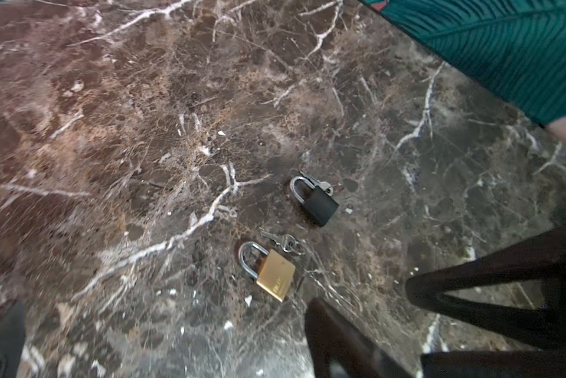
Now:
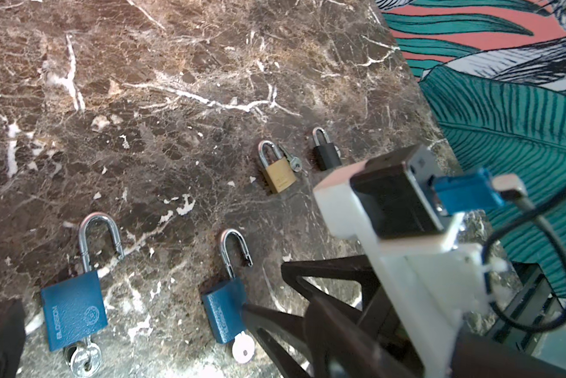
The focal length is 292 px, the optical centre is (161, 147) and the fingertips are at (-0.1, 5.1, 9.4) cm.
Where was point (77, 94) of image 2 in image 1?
[31, 352]
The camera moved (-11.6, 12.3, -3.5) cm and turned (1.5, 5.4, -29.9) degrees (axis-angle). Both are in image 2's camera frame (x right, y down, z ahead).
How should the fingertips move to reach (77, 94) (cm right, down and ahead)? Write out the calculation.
Same point in image 1: (31, 352)
Lens distortion: small
Corrected for the turn = (31, 352) rotated by (-1.5, -5.4, 29.9) degrees = (-101, 269)
Disparity in x = -101 - 77 = -178 px
Pixels from centre = -101 - 161 = -262 px
Depth = (focal length * move right - pixels from centre * move ahead) / disparity = (292 * (-11.6) - (-262) * (-3.5)) / (-178) = (-3387.2 - 917) / (-178) = -4304.2 / (-178) = 24.2 cm
Right of the camera ≈ -6.9 cm
Down from the camera ≈ -4.1 cm
From the fingertips = (right, down, depth) - fingertips = (-6.9, -4.1, 24.2) - (-0.1, 5.1, 9.4) = (-6.8, -9.2, 14.8) cm
Between the fingers? no
